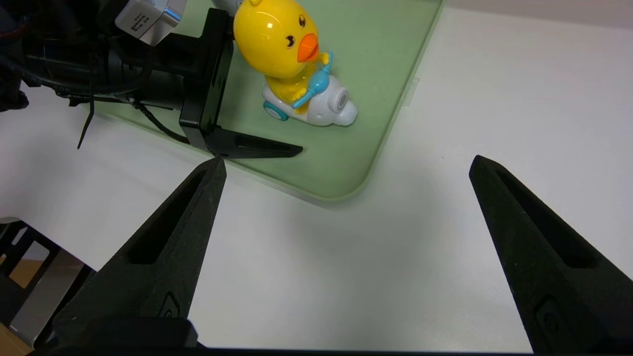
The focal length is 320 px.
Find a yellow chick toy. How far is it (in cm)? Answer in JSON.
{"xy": [275, 32], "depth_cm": 21.0}
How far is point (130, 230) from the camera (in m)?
0.313
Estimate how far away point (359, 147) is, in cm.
28.0
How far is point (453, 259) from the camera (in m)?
0.233
